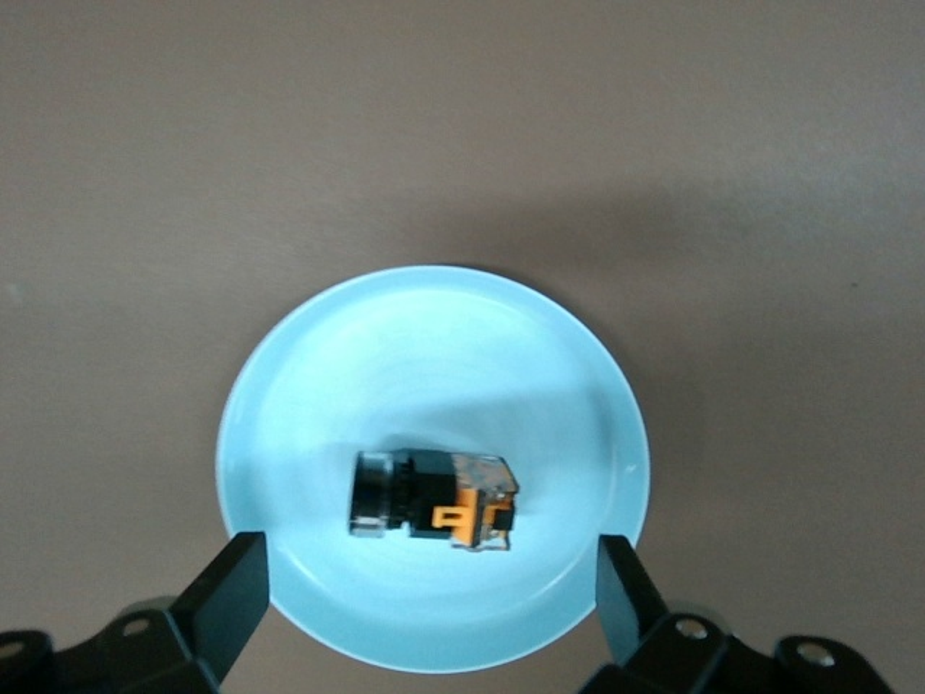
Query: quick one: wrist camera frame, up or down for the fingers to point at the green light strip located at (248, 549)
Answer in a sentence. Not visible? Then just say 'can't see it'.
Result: can't see it
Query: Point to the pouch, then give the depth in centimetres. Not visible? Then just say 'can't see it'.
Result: can't see it
Query: Locate the blue plate and estimate the distance from the camera (centimetres). Not visible? Then just say 'can't see it'.
Result: (434, 347), 24.3 cm
Query: Where in the image do you see the orange switch, and how far from the camera (in centimetres)? Not visible? Then just say 'can't see it'.
Result: (434, 499), 22.1 cm
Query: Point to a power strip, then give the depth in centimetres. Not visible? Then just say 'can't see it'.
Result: can't see it
